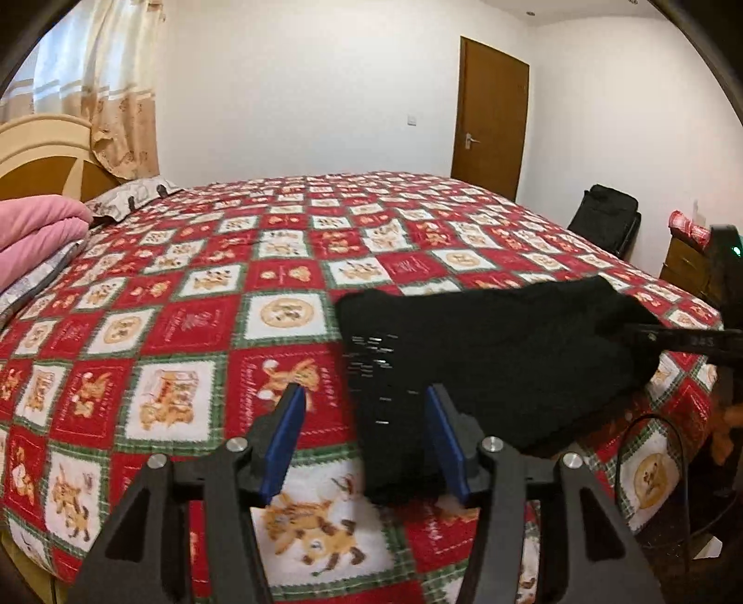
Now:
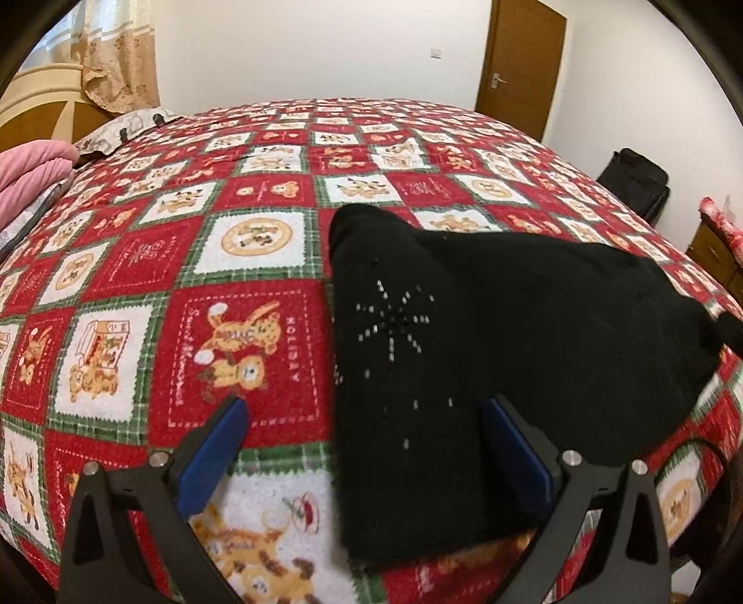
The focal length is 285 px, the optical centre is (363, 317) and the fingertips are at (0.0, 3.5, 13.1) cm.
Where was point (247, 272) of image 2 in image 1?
[287, 339]
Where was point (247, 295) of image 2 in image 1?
[290, 354]
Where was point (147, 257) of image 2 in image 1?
[198, 325]
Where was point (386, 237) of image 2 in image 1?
[384, 313]
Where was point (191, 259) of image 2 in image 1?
[238, 328]
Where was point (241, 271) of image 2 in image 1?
[282, 338]
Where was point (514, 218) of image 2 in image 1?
[480, 282]
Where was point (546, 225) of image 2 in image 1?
[507, 283]
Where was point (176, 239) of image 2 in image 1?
[220, 312]
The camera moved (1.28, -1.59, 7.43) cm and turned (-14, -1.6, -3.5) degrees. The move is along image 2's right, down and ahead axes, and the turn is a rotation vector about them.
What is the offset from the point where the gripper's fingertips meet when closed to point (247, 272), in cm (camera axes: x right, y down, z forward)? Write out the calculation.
Match in image 1: (287, 339)
Lens distortion: too large to triangulate
Depth ≈ 16.5 cm
Right of the camera ≈ -7.2 cm
Down from the camera ≈ -2.8 cm
Offset = (right, down, depth) − fingertips = (-7.2, -2.8, 16.5) − (0.0, 3.5, 13.1) = (-7.2, -6.3, 3.4) cm
If I closed now, would that point be between the fingertips? no
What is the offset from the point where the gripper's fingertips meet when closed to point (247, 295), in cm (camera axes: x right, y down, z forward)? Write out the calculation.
Match in image 1: (290, 354)
Lens distortion: too large to triangulate
Depth ≈ 15.2 cm
Right of the camera ≈ -6.6 cm
Down from the camera ≈ -1.2 cm
Offset = (right, down, depth) − fingertips = (-6.6, -1.2, 15.2) − (0.0, 3.5, 13.1) = (-6.6, -4.7, 2.1) cm
If I closed now, would that point be between the fingertips? no
